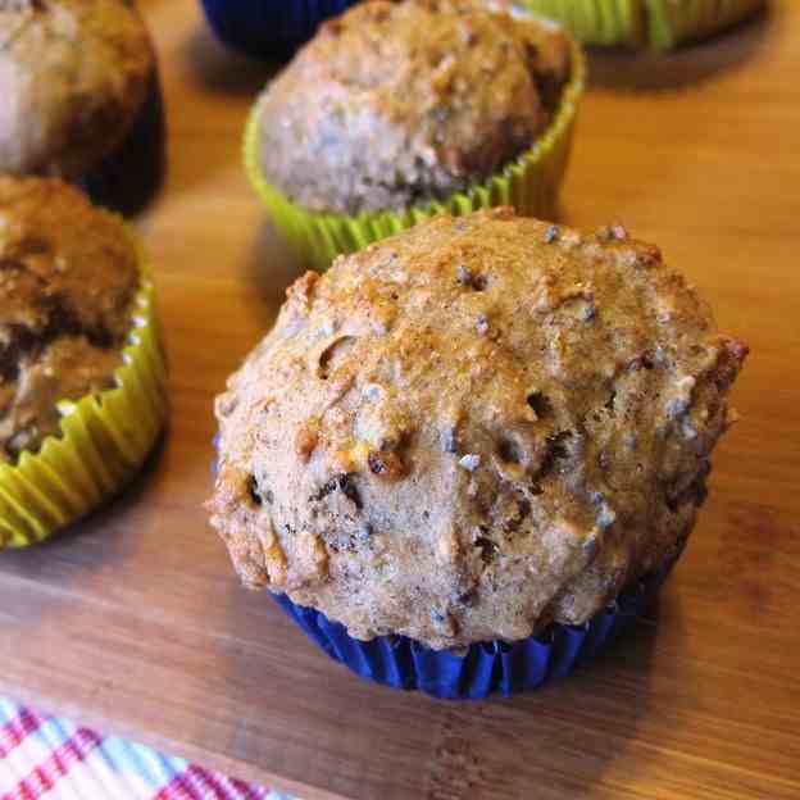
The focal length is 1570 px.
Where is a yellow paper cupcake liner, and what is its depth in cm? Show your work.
Pixel: (372, 227)
Opposite edges: (277, 227), (569, 150)
Size in the image = sqrt((569 - 277)**2 + (227 - 150)**2) = 302 px
Actual size ~ 5.9 cm
Depth = focal length * actual size / size in the image = 1570 * 5.9 / 302 = 30.7 cm
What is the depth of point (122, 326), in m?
0.282
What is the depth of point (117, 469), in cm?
27.9
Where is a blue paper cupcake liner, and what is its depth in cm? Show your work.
Pixel: (481, 657)
Opposite edges: (327, 653), (646, 607)
Size in the image = sqrt((646 - 327)**2 + (653 - 607)**2) = 322 px
Actual size ~ 4.8 cm
Depth = focal length * actual size / size in the image = 1570 * 4.8 / 322 = 23.4 cm
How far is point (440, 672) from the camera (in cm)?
23.7
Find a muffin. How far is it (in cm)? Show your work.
Pixel: (472, 446)
Opposite edges: (245, 581), (707, 312)
Size in the image = sqrt((707 - 245)**2 + (581 - 312)**2) = 535 px
Actual size ~ 7.6 cm
Depth = focal length * actual size / size in the image = 1570 * 7.6 / 535 = 22.3 cm
